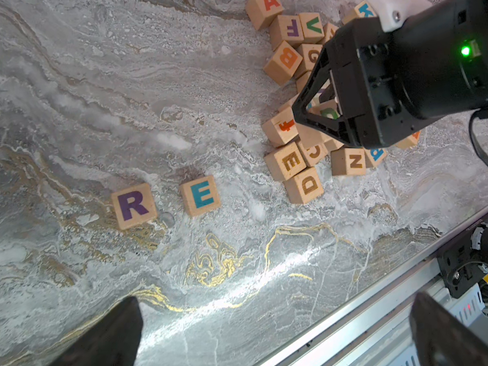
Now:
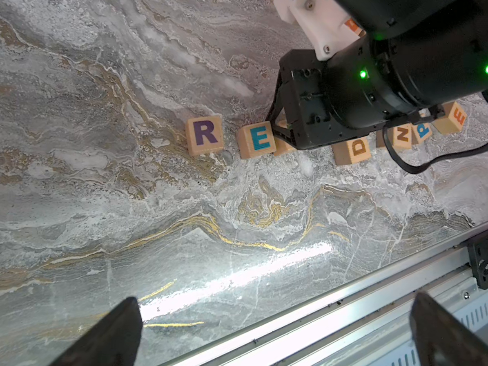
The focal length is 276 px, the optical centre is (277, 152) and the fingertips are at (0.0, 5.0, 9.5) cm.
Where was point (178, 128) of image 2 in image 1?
[107, 199]
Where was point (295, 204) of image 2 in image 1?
[249, 253]
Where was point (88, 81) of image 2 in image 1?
out of view
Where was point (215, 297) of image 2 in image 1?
out of view
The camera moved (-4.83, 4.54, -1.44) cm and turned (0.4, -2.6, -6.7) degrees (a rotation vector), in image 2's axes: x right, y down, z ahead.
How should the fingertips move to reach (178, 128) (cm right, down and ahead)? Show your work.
Match in image 1: (107, 199)
Lens distortion: small
Without the rotation = (107, 199) rotated by (-0.4, 2.6, 6.7) degrees = (119, 181)
Shift in x = 119 − 178 = -59 px
Pixels from centre = 119 − 277 = -158 px
Depth = (focal length × move right − pixels from centre × move ahead) / shift = (276 × (-4.83) − (-158) × (-1.44)) / (-59) = (-1333.08 − 227.52) / (-59) = -1560.6 / (-59) = 26.5 cm
Right of the camera = (x − centre x) × depth / focal length = (178 − 277) × 26.5 / 276 = -9.5 cm
Down from the camera = (y − centre y) × depth / focal length = (128 − 152) × 26.5 / 276 = -2.3 cm
Offset = (right, down, depth) − fingertips = (-9.5, -2.3, 26.5) − (0.0, 5.0, 9.5) = (-9.5, -7.3, 17.0) cm
If I closed now, would that point be between the fingertips? no
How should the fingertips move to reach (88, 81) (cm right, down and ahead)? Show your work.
Match in image 1: out of view, so can't triangulate
Estimated depth ≈ 24.1 cm
Right of the camera ≈ -16.6 cm
Down from the camera ≈ -5.8 cm
Offset = (right, down, depth) − fingertips = (-16.6, -5.8, 24.1) − (0.0, 5.0, 9.5) = (-16.6, -10.8, 14.6) cm
If I closed now, would that point be between the fingertips? no
